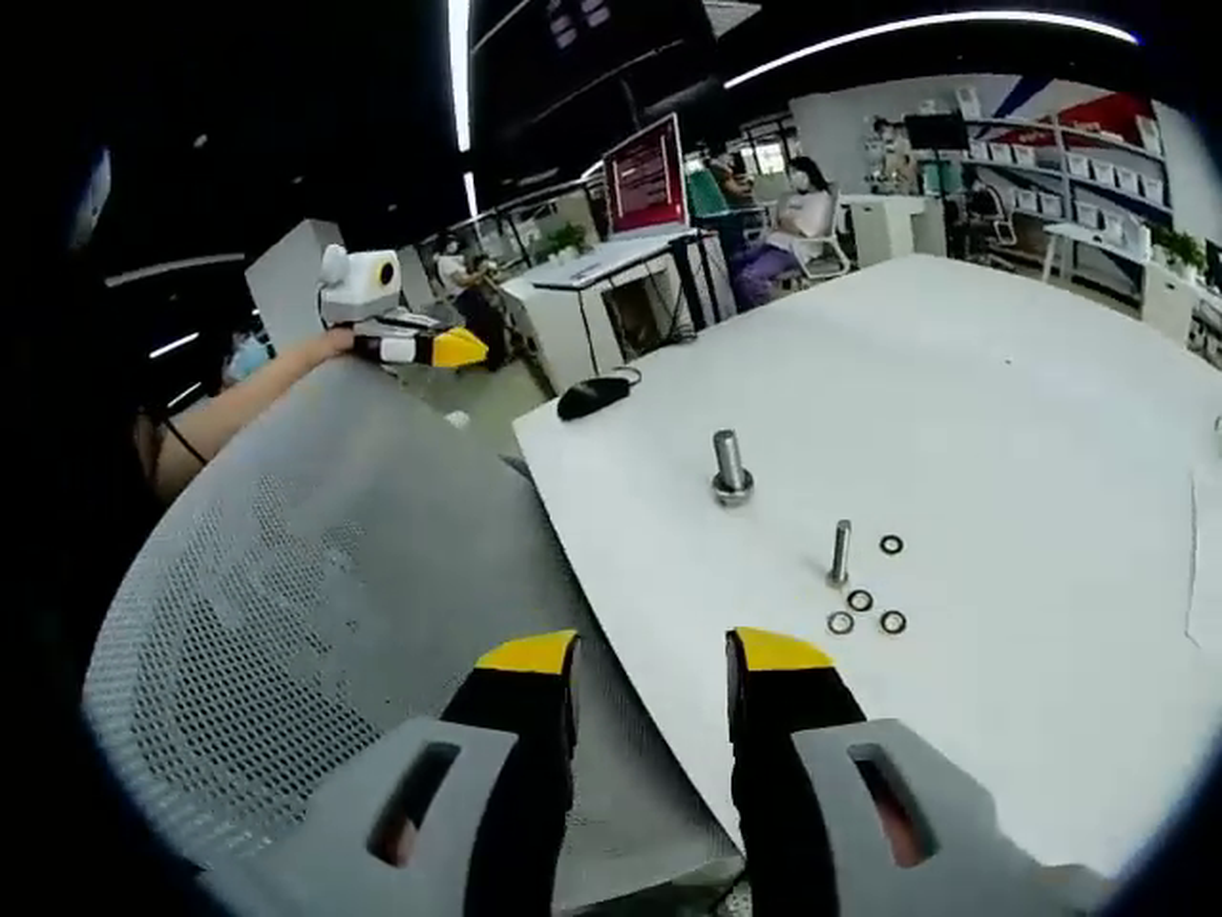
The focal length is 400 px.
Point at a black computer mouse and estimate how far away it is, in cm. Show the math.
Location: (587, 396)
Edges: (558, 410), (627, 378)
Span in pixels = sqrt((627 - 558)^2 + (410 - 378)^2) = 76 px
Actual span: about 11.3 cm
Depth = focal length * actual span / span in pixels = 400 * 11.3 / 76 = 59.5 cm
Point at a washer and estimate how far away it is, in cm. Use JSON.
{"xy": [842, 621], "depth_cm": 22.4}
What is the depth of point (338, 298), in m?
0.281
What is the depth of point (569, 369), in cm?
234.3
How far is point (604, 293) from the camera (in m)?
2.259
